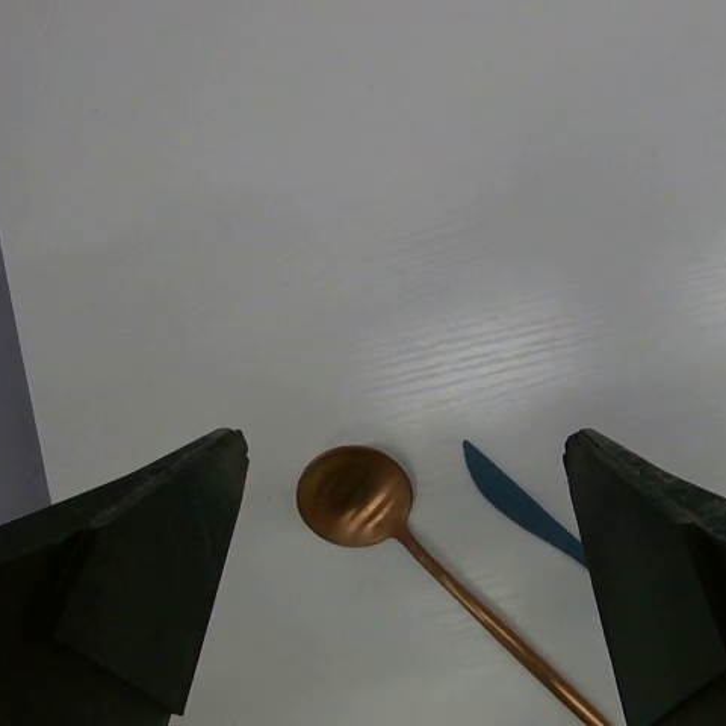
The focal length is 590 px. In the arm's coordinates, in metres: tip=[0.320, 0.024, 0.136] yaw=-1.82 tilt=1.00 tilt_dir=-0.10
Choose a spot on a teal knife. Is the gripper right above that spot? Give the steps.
Teal knife: pixel (507, 498)
Going straight down, the gripper lands at: (472, 432)
Offset right in the image ≈ 0.015 m
Offset up in the image ≈ -0.029 m
Image right, in the arm's axes = (cos(yaw), sin(yaw)) = (cos(-1.82), sin(-1.82)) = (-0.247, -0.969)
Image up, in the arm's axes = (-sin(yaw), cos(yaw)) = (0.969, -0.247)
Move = offset right · image right + offset up · image up = 0.015 · (-0.247, -0.969) + (-0.029) · (0.969, -0.247) = (-0.032, -0.007) m
Goal = tip + move = (0.320, 0.024) + (-0.032, -0.007) = (0.288, 0.017) m
Distance to move = √((-0.032)² + (-0.007)²) = 0.033 m
Lined up (within 0.02 m)? 0.033 ≥ 0.02, so no
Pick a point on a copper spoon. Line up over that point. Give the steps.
Copper spoon: pixel (353, 490)
Going straight down, the gripper lands at: (472, 432)
Offset right in the image ≈ -0.050 m
Offset up in the image ≈ -0.025 m
Image right, in the arm's axes = (cos(yaw), sin(yaw)) = (cos(-1.82), sin(-1.82)) = (-0.247, -0.969)
Image up, in the arm's axes = (-sin(yaw), cos(yaw)) = (0.969, -0.247)
Move = offset right · image right + offset up · image up = -0.050 · (-0.247, -0.969) + (-0.025) · (0.969, -0.247) = (-0.012, 0.055) m
Goal = tip + move = (0.320, 0.024) + (-0.012, 0.055) = (0.308, 0.079) m
Distance to move = √((-0.012)² + 0.055²) = 0.056 m
Already lined up (within 0.02 m)? 0.056 ≥ 0.02, so no
